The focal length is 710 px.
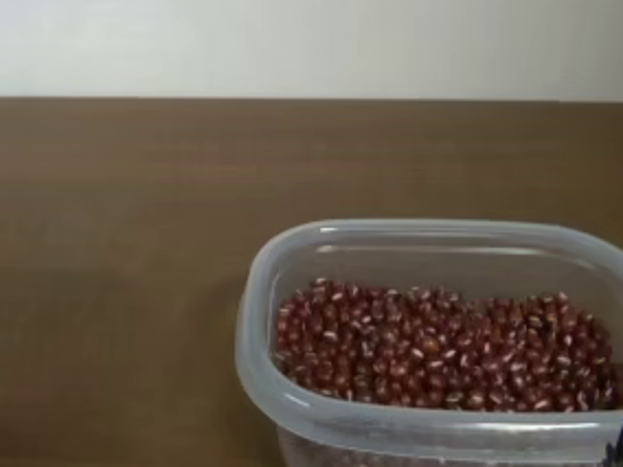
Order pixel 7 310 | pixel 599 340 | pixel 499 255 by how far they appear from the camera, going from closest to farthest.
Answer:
pixel 599 340
pixel 499 255
pixel 7 310

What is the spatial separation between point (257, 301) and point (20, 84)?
1.446 feet

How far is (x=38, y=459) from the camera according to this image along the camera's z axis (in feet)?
0.988

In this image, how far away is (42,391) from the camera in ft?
1.087

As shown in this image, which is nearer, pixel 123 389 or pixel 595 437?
pixel 595 437

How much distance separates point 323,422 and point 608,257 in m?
0.150

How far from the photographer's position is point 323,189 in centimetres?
49.4

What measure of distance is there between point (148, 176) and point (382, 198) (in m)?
0.167

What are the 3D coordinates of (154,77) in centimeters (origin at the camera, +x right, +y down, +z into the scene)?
(-13.8, -13.7, 61.2)

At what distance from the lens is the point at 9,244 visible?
429 mm

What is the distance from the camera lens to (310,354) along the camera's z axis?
28.3cm

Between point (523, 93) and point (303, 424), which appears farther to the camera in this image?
point (523, 93)

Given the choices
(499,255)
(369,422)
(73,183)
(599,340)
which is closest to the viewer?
(369,422)

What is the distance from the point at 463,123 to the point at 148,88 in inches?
10.77

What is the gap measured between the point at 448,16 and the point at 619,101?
17.4cm

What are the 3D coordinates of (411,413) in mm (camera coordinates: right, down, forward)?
(31, 56, 230)

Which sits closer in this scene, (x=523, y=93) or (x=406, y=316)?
(x=406, y=316)

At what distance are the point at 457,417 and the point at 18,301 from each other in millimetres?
260

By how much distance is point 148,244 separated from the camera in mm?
433

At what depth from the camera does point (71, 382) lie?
13.28 inches

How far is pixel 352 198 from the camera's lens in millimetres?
486

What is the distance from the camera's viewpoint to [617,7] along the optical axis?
58.5cm

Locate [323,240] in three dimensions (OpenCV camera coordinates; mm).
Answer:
(5, 2, 314)
